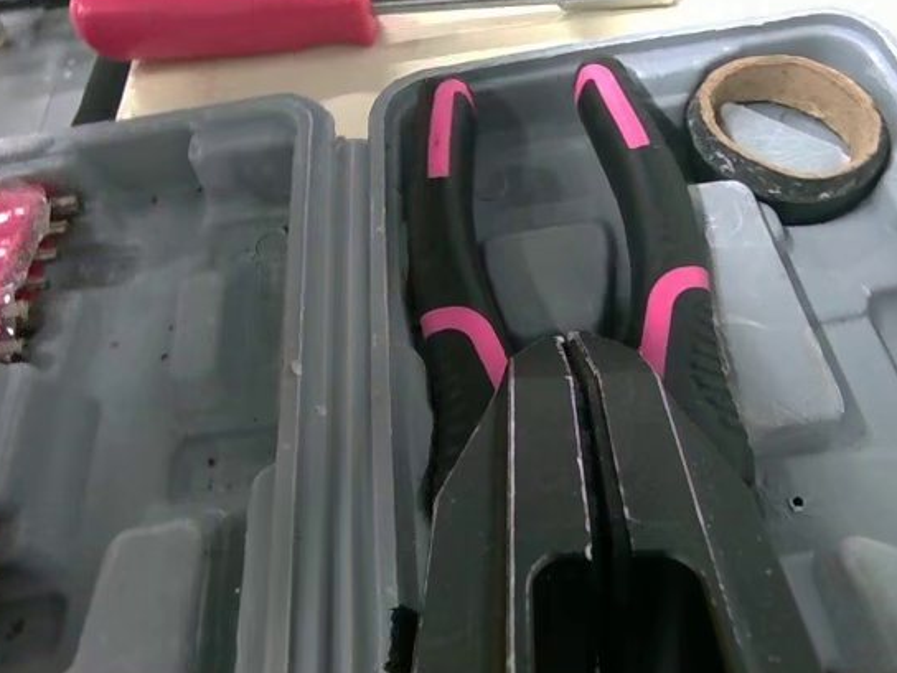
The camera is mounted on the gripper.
How wide must the gripper open to fit around the tape roll near column 785, row 197? (Unit: centimeters) Round it. Say it as you would aloud.
four centimetres
How far does the tape roll near column 785, row 197 lie from the point of view of this shot? (Unit: centimeters) Round it. Say it as you would aloud.
thirteen centimetres
Tell me how far into the scene the pliers near column 647, row 213 sits, measured from the camera. (Unit: centimeters) Round it. Say it as you would aloud.
twelve centimetres
